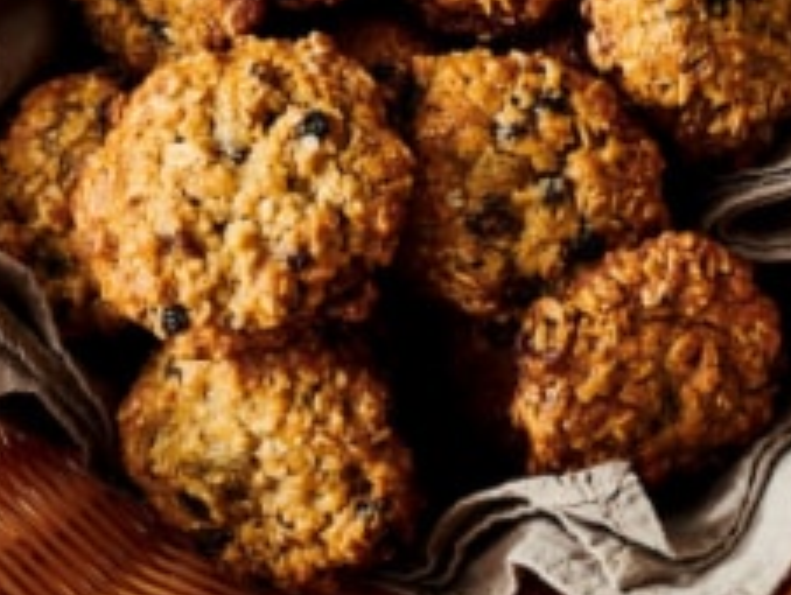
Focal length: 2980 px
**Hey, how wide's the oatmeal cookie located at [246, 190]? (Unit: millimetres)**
roughly 72 mm

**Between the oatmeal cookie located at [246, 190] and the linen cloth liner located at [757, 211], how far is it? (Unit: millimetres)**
Approximately 141 mm.

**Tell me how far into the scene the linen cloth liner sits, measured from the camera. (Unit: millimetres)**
Looks like 719 mm.

